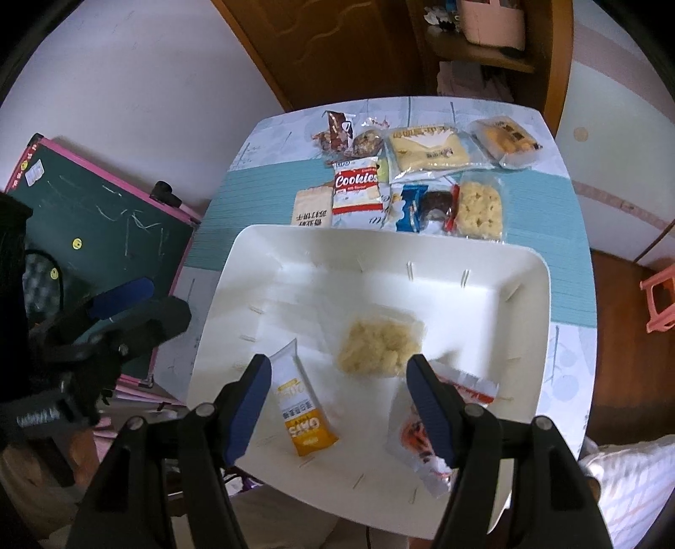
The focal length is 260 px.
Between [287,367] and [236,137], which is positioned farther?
[236,137]

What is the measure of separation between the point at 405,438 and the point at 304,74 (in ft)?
5.089

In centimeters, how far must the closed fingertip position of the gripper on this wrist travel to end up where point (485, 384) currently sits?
12.6

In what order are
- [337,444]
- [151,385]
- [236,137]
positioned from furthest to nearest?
1. [236,137]
2. [151,385]
3. [337,444]

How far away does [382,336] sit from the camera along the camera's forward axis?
0.806 ft

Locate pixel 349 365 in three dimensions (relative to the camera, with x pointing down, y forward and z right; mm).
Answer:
(75, 249, 11)

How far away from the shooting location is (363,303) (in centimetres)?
29.1

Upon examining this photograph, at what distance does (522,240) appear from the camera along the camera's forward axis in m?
0.251

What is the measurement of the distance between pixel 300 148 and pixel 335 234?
295 millimetres

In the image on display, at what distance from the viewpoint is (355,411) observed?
0.249 meters

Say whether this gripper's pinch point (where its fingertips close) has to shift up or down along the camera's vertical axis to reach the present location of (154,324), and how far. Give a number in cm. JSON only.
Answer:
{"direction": "up", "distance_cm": 2.2}

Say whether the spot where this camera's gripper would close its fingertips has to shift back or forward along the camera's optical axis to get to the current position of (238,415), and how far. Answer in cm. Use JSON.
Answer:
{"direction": "back", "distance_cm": 6.0}

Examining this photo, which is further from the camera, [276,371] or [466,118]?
[466,118]

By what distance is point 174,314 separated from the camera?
102 mm

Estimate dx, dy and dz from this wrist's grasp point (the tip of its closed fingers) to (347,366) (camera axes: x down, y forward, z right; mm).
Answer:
(39, 121, 8)

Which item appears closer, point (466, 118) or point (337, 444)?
point (337, 444)

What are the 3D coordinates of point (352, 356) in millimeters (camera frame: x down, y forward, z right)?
(65, 248, 14)

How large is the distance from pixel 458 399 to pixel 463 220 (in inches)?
9.39

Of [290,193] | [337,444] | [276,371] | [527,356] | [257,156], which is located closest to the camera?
[527,356]

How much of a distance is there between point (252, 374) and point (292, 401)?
19.5 centimetres

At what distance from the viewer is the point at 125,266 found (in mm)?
509

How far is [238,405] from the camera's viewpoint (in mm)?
71

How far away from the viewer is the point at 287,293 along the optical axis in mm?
328

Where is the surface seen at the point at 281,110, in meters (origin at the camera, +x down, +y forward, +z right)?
(-1.096, 1.263, -0.345)

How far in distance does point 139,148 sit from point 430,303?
1.054 metres

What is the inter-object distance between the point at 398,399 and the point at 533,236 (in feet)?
0.829

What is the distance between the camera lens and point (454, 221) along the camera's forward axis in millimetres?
269
